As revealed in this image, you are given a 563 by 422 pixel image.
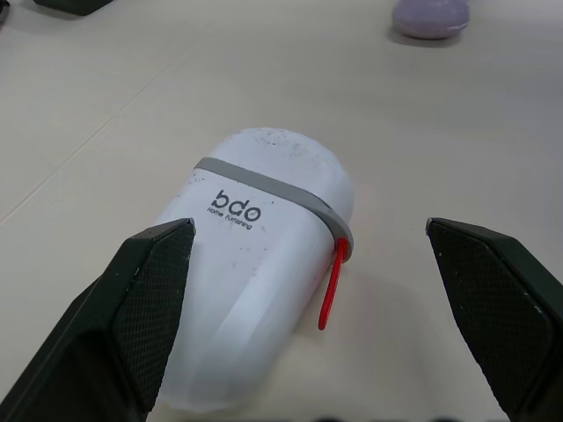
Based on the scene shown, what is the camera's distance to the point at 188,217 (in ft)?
0.37

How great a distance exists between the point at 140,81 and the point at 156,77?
0.01m

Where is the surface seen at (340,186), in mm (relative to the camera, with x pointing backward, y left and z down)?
(-123, -21, -9)

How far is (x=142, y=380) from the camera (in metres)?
0.07

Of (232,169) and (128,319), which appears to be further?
(232,169)

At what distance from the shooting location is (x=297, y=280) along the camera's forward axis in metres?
0.10

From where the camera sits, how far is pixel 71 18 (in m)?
0.31

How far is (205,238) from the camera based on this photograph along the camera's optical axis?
0.11 metres

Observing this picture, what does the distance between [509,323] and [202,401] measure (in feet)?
0.24

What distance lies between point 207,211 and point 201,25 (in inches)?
8.83

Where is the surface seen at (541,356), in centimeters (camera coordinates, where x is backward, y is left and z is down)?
(-5.9, -4.5, 2.5)

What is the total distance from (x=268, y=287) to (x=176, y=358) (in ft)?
0.10

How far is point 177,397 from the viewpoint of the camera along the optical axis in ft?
0.29

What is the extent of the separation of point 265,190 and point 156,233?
43 millimetres

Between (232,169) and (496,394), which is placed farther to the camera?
(232,169)

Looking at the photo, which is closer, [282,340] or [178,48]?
[282,340]

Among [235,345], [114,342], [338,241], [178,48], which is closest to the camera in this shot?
[114,342]

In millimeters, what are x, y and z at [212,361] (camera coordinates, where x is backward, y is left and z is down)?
(-85, 17, 38)

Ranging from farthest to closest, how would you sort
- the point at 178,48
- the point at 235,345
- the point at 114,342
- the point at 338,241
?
1. the point at 178,48
2. the point at 338,241
3. the point at 235,345
4. the point at 114,342

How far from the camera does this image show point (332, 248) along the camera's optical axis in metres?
0.12

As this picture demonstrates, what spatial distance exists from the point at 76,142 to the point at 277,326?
17.9cm

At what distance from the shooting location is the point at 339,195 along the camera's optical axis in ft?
0.40

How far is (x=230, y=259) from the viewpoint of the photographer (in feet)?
0.33
